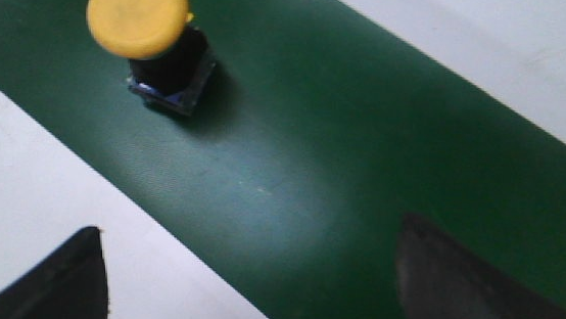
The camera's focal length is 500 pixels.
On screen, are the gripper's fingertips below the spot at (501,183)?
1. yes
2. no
1
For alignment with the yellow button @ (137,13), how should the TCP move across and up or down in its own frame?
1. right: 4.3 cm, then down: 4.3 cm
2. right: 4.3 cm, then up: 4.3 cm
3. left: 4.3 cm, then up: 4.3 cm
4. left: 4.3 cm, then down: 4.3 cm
3
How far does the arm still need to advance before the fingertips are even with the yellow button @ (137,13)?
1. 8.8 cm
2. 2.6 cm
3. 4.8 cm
1
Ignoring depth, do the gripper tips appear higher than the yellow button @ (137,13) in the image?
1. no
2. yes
1
